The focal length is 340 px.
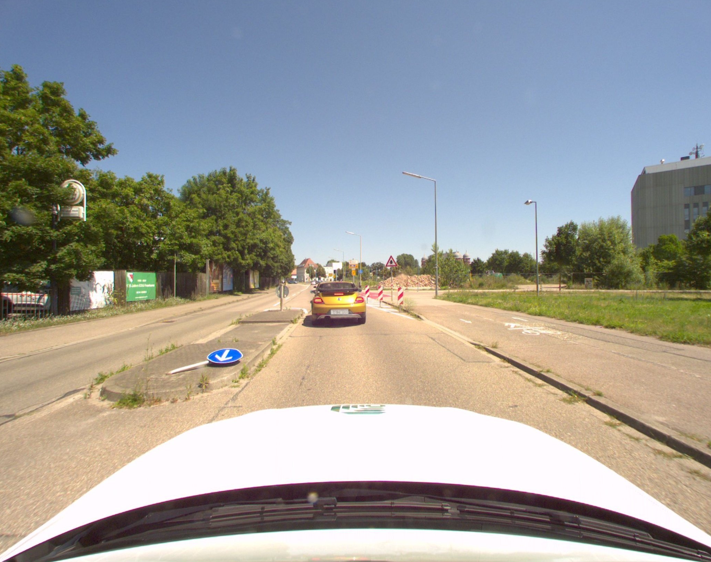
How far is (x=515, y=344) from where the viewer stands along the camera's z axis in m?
7.17

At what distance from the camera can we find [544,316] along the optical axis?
37.5ft

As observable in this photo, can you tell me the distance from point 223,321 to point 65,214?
23.3ft

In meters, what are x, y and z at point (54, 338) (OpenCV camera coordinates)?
(-8.48, 1.61, 9.39)

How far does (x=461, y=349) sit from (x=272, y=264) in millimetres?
40565

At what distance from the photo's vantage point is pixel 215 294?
26.1m

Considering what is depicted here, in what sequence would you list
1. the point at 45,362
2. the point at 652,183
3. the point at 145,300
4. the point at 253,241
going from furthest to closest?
the point at 652,183
the point at 253,241
the point at 145,300
the point at 45,362

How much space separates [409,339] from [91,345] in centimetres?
800

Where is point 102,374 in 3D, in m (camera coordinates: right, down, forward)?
(-4.02, 1.47, 5.30)

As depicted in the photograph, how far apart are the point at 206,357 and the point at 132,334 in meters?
5.73

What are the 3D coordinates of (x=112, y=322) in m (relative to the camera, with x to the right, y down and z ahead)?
(-9.04, 1.52, 12.41)

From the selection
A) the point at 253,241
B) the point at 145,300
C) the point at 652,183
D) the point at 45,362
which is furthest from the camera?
the point at 652,183

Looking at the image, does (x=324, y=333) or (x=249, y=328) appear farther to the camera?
(x=249, y=328)

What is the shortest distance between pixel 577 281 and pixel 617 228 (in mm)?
7426

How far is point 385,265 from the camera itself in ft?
73.0

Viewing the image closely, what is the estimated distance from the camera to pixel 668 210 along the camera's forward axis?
7090 centimetres

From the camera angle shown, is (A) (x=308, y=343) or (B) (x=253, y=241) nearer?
(A) (x=308, y=343)

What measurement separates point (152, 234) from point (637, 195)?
100953 millimetres

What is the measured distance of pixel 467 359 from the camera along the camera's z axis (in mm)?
6169

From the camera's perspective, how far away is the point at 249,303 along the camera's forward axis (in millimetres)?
22856

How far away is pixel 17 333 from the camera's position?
9.60 meters

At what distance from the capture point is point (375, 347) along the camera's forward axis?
7229mm

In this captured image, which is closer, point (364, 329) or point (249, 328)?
point (364, 329)
